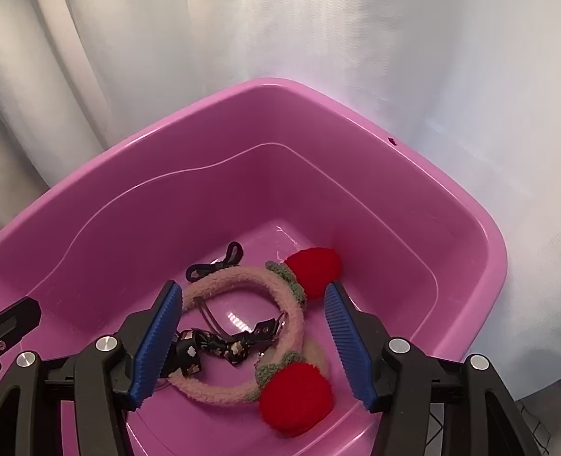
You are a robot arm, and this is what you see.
Quick one: depth of the spot at pixel x=45, y=237? No need to be exact. Tell me briefly.
=> From where the picture was taken, the spot at pixel x=45, y=237 is about 19 centimeters away.
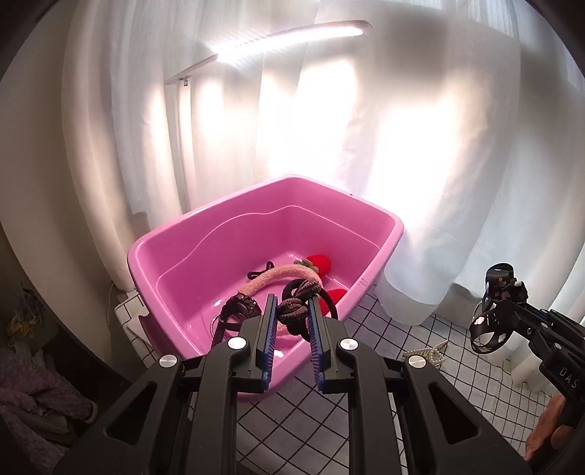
Quick one: depth of the spot at pixel x=316, y=312? No need to be exact. Tell me briefly.
=> From where the picture was taken, the spot at pixel x=316, y=312 is about 10 centimeters away.
